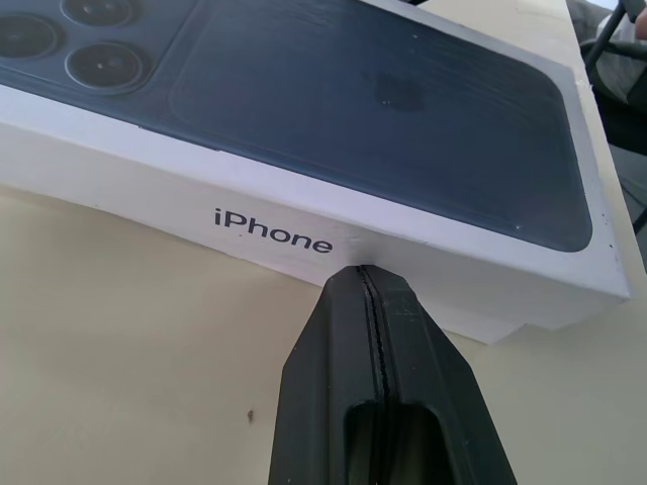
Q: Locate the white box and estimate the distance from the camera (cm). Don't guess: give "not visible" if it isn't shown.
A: 498,325, 11.5 centimetres
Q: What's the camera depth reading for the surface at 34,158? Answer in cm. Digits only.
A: 9.0
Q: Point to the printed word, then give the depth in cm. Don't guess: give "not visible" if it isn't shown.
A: 272,231, 9.5 centimetres
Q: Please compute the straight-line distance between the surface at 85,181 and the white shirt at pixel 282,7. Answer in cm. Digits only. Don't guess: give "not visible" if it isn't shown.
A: not visible
